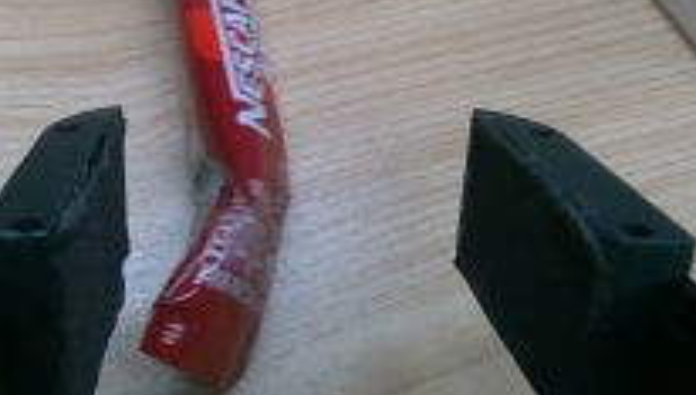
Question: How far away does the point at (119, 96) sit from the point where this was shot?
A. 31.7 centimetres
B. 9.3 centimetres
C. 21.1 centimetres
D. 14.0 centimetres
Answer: D

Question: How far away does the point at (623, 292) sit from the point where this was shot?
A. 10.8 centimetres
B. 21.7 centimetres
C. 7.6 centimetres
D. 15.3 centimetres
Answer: C

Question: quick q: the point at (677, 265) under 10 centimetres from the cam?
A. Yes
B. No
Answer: A

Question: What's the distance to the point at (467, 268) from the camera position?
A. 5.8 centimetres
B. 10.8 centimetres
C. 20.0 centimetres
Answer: B

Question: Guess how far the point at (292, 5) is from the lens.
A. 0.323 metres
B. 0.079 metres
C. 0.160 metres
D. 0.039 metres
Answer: C

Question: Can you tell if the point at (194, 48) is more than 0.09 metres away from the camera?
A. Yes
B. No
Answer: A

